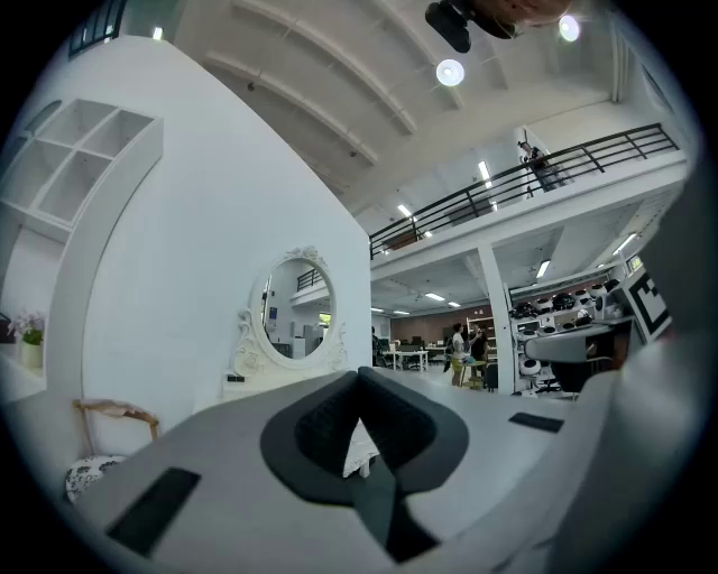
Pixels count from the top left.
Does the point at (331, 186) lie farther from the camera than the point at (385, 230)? yes
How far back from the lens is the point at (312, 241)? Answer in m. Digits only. 1.08
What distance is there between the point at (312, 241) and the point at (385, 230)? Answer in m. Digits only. 3.45
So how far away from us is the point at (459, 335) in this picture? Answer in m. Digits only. 3.60
